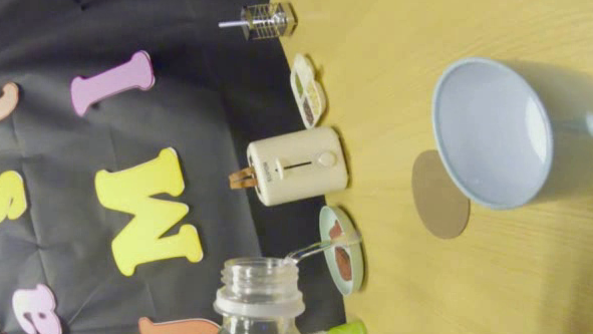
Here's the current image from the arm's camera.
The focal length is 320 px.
(1) Determine whether the round brown coaster at (441, 195) is positioned farther from the camera than the little dish at (307, 90).
Solution: no
(2) I need to know: is the green plate at (343, 257) over 100 cm from the camera?
Solution: no
(3) Is point (530, 260) in front of point (257, 288), as seen from the camera?
Solution: no
(4) please estimate depth for point (217, 209)
I need it in cm. Digits only.
Solution: 82.5
(5) In three-dimensional space, how far apart are the little dish at (307, 90) and the green plate at (343, 257)? I need it in cm. Digits only.
Solution: 42.1
